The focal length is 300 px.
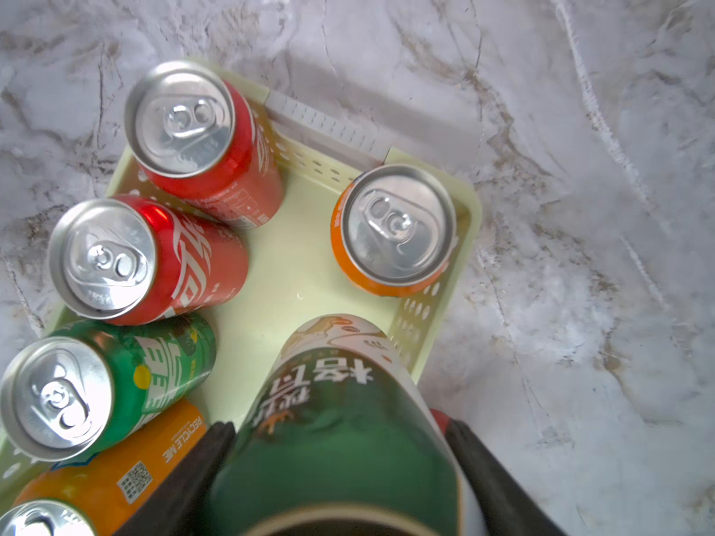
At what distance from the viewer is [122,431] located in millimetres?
147

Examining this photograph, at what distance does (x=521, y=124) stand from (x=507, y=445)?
0.25 m

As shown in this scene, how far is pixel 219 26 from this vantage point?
261 mm

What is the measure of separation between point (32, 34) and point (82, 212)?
263mm

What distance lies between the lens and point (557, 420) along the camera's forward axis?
10.31 inches

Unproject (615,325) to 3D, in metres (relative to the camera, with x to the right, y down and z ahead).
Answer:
(0.215, 0.045, 0.266)

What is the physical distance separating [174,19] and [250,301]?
9.67 inches

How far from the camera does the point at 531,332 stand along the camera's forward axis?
263 millimetres

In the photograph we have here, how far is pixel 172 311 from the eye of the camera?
16.1cm

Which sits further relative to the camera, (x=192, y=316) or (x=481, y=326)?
(x=481, y=326)

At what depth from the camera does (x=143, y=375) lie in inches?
5.97

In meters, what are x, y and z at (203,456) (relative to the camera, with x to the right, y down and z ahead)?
(-0.040, 0.046, 0.076)

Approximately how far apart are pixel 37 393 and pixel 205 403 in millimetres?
127

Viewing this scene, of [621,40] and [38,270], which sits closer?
[38,270]

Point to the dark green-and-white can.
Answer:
[335,394]

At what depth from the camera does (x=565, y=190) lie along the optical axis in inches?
10.54

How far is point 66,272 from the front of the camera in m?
0.14

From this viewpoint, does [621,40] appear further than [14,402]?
Yes
